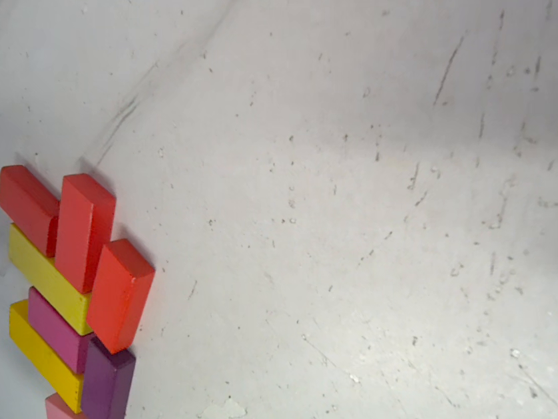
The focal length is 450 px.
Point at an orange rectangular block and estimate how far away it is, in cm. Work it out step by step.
Location: (86, 220)
Edges: (77, 289), (90, 177)
Apparent span = sqrt((90 - 77)^2 + (289 - 177)^2) = 113 px
Physical span ≈ 6.4 cm
Distance from the camera = focal length * physical span / apparent span = 450 * 6.4 / 113 = 25.5 cm
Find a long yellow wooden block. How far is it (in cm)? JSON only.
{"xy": [68, 384], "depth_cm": 30.7}
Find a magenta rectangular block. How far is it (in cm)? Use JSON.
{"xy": [46, 320], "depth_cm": 30.4}
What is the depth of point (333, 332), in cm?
19.0
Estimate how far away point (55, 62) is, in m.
0.260
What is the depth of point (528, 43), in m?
0.130
